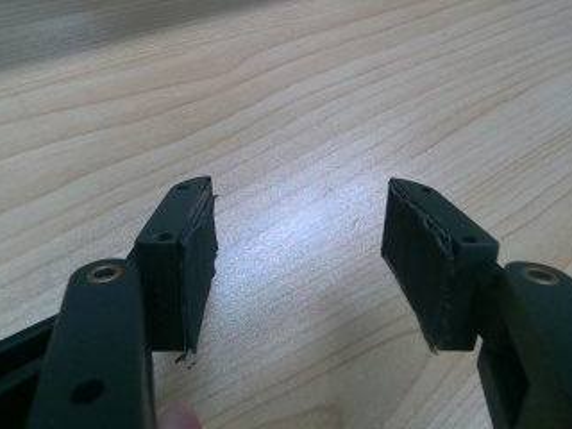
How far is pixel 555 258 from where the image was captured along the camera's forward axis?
5.78 inches

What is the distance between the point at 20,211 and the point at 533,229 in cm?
17.9

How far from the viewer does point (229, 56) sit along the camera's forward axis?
163 millimetres

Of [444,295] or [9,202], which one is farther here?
[9,202]

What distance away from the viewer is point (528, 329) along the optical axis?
0.198 ft

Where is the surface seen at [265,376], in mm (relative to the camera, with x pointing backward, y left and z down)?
(-106, 6, 44)

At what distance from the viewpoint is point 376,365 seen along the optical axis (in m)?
0.114

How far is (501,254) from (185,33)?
0.154 metres

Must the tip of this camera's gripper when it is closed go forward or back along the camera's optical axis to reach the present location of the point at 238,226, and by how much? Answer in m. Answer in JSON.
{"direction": "forward", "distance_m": 0.019}

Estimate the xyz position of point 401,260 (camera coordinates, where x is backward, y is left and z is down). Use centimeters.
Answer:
(-9.8, -2.9, 1.1)

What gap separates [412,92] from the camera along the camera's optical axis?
17.6cm

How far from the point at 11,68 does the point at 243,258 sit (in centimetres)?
11.0

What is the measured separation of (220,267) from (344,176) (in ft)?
0.190

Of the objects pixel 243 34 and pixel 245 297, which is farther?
pixel 243 34

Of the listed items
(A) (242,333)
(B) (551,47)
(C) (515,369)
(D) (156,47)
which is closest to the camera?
(C) (515,369)

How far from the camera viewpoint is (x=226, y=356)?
10.7cm

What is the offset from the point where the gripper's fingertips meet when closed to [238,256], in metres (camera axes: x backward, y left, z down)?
(-0.014, 0.017, 0.018)

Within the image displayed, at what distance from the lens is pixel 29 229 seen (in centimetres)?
11.1

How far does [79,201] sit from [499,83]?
19.5 cm

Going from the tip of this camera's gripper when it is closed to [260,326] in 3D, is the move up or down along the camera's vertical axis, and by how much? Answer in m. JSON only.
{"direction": "down", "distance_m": 0.037}

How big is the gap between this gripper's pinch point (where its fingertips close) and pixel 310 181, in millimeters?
35

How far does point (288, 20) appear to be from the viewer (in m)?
0.182

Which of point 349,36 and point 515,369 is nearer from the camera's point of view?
point 515,369

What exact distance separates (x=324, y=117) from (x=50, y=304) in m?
0.115

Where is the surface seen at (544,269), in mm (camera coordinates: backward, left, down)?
(-73, -48, 10)

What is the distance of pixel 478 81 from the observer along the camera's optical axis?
0.624 ft

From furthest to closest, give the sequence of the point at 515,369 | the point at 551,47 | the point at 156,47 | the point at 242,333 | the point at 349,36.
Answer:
1. the point at 551,47
2. the point at 349,36
3. the point at 156,47
4. the point at 242,333
5. the point at 515,369
